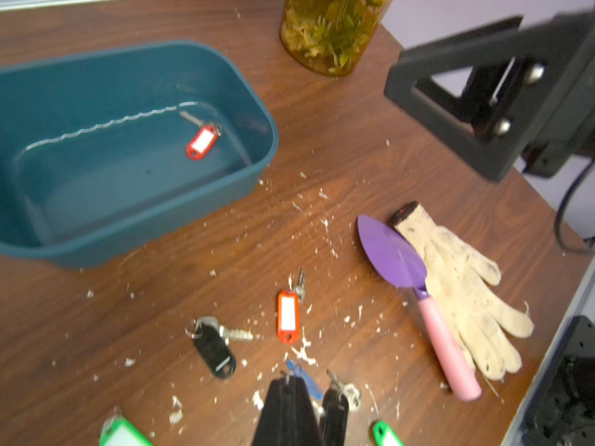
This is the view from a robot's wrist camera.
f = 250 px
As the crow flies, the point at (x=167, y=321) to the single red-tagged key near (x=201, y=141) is nineteen centimetres.
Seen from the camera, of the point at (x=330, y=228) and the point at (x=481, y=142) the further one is the point at (x=330, y=228).
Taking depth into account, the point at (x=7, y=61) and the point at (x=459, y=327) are fifty-nine centimetres apart.
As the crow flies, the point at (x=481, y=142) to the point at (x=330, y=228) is nineteen centimetres.
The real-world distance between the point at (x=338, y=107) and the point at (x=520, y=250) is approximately thirty-six centimetres.
